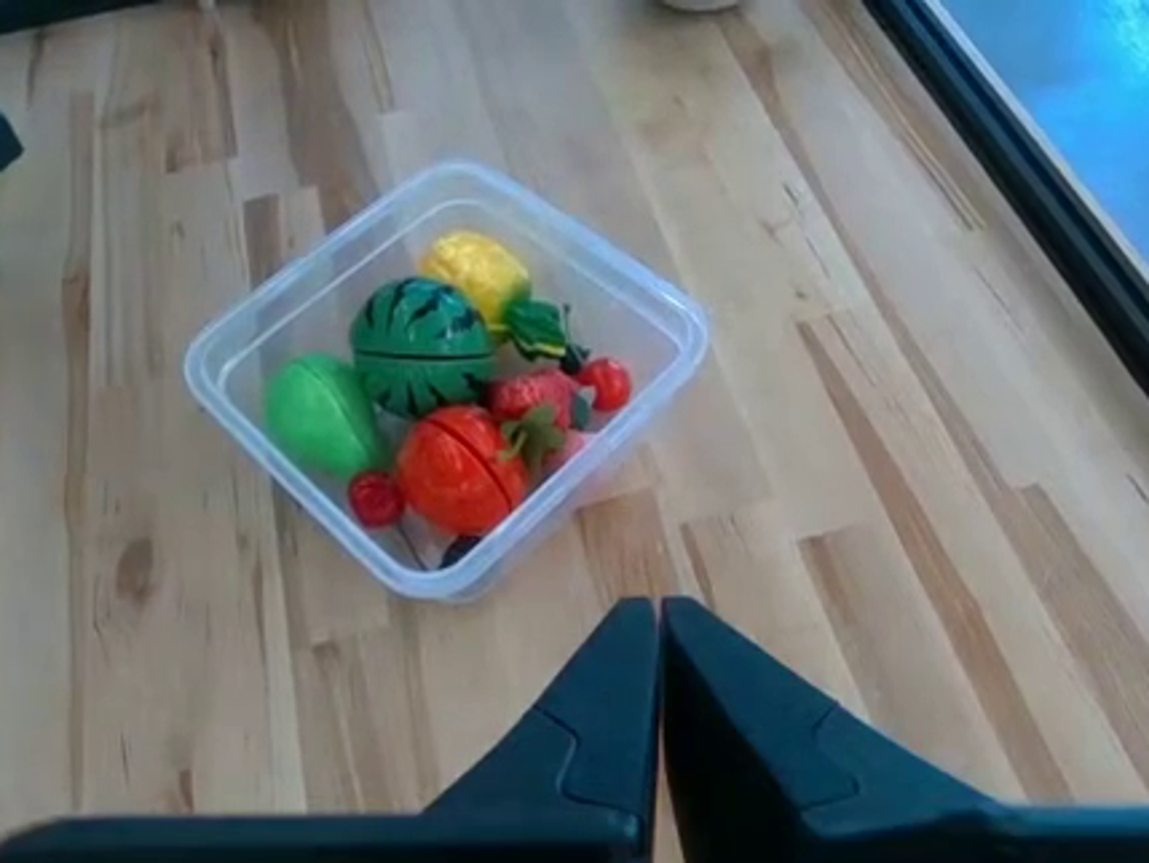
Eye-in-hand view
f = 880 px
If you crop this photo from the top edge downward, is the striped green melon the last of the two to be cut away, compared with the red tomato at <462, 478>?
No.
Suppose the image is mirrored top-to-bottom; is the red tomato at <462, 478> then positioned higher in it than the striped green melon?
Yes.
